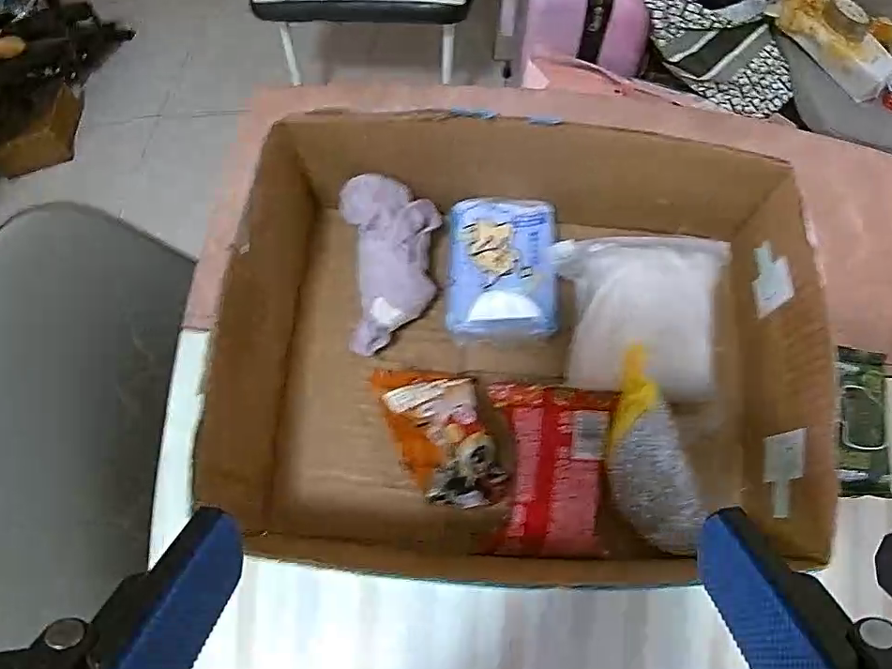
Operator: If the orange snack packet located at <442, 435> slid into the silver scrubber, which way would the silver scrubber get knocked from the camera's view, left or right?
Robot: right
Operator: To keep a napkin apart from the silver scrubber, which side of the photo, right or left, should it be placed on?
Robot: left
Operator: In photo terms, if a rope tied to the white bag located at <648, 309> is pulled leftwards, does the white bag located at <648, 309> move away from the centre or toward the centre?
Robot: toward the centre
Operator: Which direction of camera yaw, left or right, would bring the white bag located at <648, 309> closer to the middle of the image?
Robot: right
